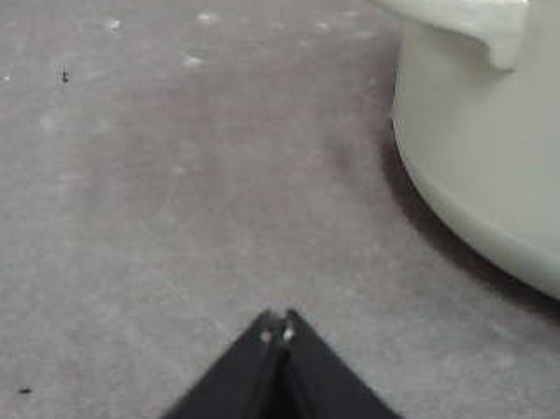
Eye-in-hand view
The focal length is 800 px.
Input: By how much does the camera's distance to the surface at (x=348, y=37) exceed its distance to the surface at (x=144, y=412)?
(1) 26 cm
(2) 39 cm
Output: 1
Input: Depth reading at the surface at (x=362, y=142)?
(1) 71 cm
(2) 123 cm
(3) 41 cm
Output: 3
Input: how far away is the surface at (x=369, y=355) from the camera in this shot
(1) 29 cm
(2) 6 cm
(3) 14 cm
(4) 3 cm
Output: 1
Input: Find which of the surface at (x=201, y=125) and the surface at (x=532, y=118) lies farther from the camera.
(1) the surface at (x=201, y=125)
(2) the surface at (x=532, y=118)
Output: 1
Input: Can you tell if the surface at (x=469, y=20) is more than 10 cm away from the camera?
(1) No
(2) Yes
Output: 2
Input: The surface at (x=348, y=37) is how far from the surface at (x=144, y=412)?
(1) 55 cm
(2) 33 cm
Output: 2
